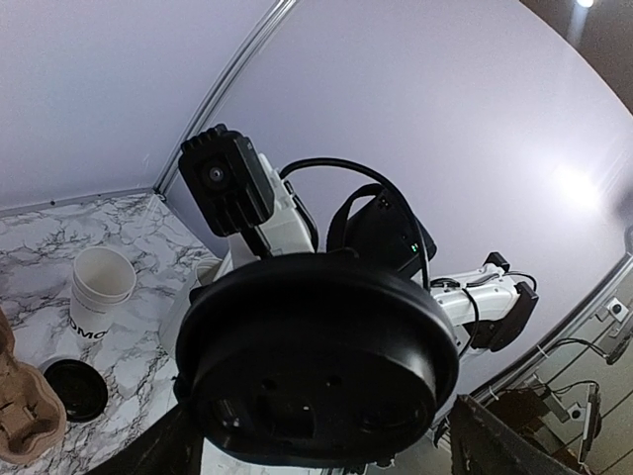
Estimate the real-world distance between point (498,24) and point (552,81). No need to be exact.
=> It's about 17 cm.
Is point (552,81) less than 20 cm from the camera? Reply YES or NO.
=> NO
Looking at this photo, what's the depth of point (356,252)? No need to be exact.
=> I'd estimate 24 cm.
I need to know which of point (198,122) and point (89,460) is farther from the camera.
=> It's point (198,122).
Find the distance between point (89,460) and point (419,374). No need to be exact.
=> Close to 42 cm.
